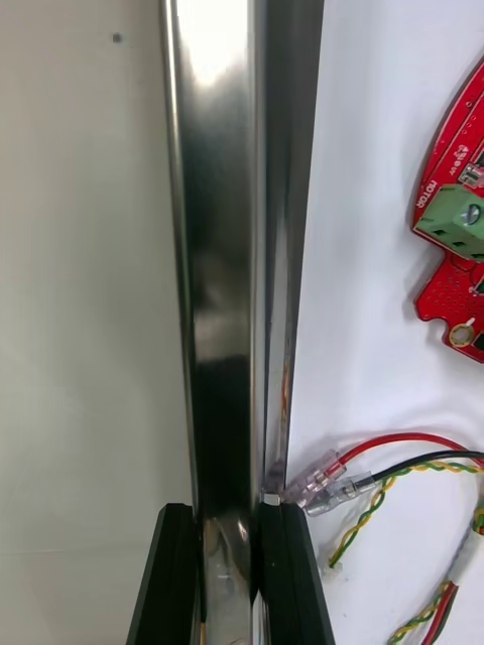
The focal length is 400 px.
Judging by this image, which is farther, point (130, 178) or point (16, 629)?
point (16, 629)

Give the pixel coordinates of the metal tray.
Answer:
(216, 251)

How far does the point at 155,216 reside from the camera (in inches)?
4.22

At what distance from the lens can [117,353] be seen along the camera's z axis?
12.3 cm

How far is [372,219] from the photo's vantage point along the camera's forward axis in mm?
109

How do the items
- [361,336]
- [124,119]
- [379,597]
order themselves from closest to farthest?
[124,119] → [361,336] → [379,597]

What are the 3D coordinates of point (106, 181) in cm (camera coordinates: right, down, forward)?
(-3.3, -3.7, 10.4)

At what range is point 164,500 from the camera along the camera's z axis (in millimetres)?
146

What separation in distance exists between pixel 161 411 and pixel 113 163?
0.077 m

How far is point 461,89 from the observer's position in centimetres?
9.7

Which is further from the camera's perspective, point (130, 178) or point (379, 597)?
point (379, 597)

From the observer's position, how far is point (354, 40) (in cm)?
9.3

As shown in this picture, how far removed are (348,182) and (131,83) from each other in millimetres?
60

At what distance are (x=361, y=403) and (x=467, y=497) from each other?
2.44 inches

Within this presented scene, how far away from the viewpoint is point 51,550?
0.511 ft

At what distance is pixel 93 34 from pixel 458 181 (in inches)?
3.84

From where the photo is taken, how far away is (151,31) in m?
0.091

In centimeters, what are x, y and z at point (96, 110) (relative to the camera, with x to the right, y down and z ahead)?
(-3.4, -5.2, 9.7)
